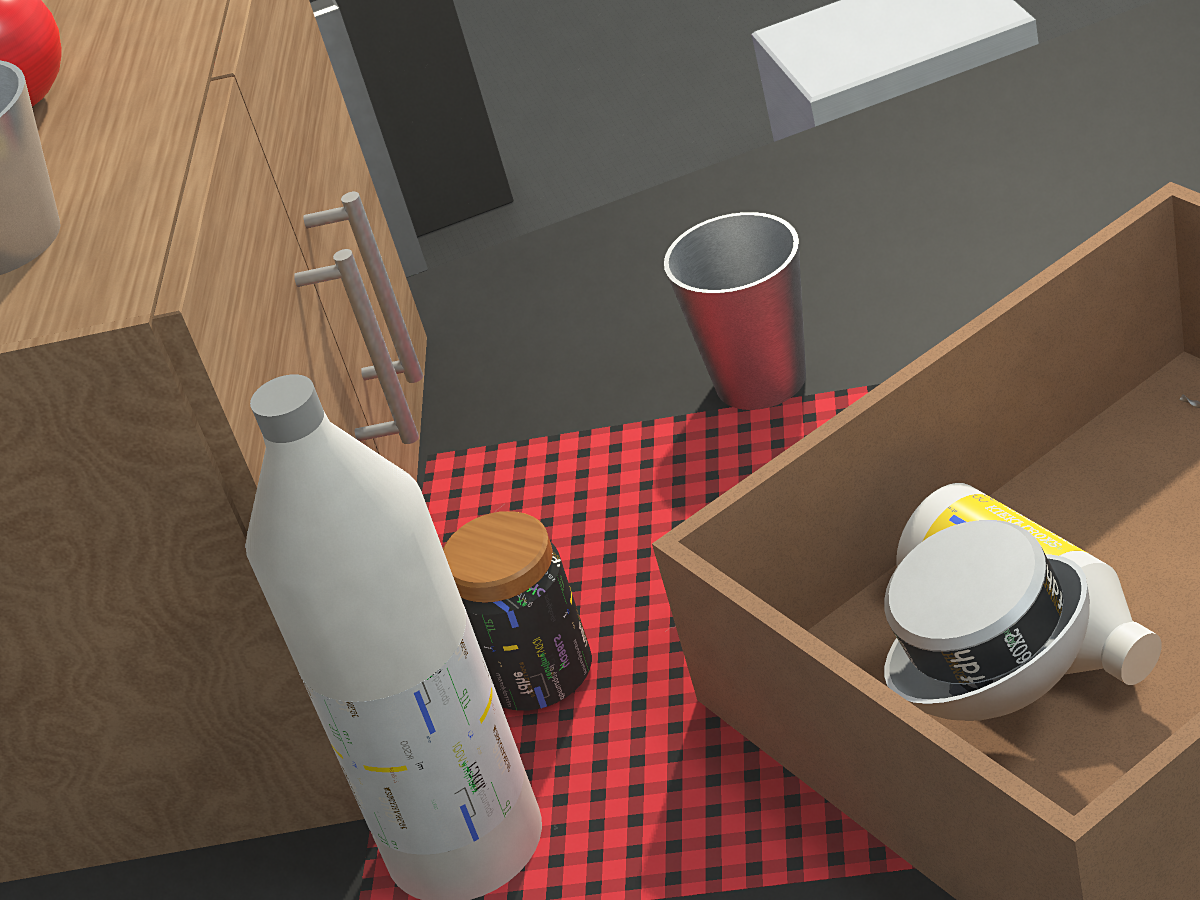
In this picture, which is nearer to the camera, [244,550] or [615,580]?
[244,550]

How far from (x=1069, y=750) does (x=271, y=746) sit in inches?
16.61

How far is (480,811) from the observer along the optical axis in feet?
3.640

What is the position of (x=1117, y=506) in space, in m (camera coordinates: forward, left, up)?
(1.252, -0.299, -0.033)

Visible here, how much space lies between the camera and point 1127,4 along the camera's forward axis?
330.8 centimetres

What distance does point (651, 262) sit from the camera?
1561mm

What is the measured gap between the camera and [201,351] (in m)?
1.012

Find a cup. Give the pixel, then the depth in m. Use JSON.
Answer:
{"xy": [746, 318], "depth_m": 1.345}

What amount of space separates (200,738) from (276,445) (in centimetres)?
24.4

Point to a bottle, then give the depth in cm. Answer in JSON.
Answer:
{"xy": [387, 653], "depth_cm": 103.0}

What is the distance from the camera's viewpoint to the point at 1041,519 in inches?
49.54

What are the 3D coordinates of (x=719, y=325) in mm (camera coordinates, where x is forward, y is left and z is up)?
(1351, -75, 78)

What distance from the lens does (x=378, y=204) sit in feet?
4.825

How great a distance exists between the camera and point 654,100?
341.4 centimetres

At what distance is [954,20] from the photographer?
262.7 cm

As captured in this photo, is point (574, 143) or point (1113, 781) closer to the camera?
point (1113, 781)

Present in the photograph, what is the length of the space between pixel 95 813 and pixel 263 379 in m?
0.274

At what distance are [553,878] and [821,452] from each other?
0.884ft

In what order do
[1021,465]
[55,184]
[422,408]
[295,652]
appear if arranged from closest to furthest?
[295,652]
[55,184]
[1021,465]
[422,408]
